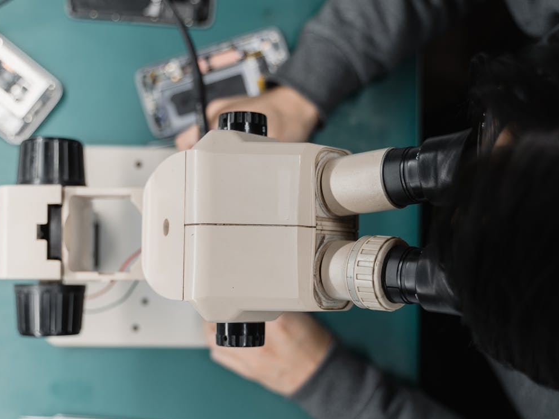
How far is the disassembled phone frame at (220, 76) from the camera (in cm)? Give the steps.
Edge pixels: (141, 105), (288, 56)
Actual size ≈ 21.4 cm
Apparent size = √((288 − 141)² + (105 − 56)²) = 155 px
Focal length ≈ 490 px
Depth = focal length × actual size ÷ apparent size = 490 × 21.4 ÷ 155 = 67.7 cm
